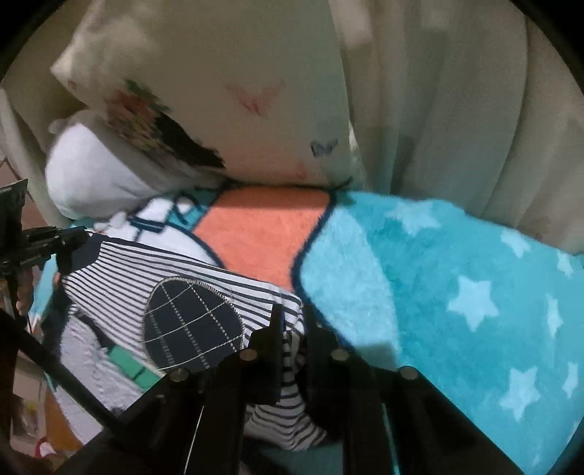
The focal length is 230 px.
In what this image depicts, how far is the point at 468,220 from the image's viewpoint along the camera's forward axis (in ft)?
0.616

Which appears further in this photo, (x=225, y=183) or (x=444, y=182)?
(x=225, y=183)

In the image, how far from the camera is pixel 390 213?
0.203m

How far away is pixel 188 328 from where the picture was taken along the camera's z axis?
0.139 metres

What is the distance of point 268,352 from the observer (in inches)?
2.96

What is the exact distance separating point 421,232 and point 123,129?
335 mm

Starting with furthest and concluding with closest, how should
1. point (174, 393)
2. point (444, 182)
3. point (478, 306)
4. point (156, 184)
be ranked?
point (156, 184) > point (444, 182) > point (478, 306) > point (174, 393)

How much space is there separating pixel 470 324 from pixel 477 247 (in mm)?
82

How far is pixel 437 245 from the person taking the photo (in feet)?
0.582

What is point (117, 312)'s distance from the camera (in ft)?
0.502

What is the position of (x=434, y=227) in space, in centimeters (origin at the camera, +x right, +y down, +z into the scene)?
(14.4, -2.5, 18.8)

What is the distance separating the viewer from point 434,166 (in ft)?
0.662

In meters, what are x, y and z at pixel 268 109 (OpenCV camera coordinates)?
(-0.015, -0.104, 0.140)

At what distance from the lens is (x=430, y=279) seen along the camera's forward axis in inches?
6.43

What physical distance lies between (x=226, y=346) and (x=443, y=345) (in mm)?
161

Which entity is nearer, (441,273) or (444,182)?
(441,273)

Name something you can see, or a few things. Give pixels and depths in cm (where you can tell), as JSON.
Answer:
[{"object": "striped pants", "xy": [204, 289]}, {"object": "star-print blanket", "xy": [456, 292], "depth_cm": 15.2}]

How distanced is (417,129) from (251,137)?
0.165 m
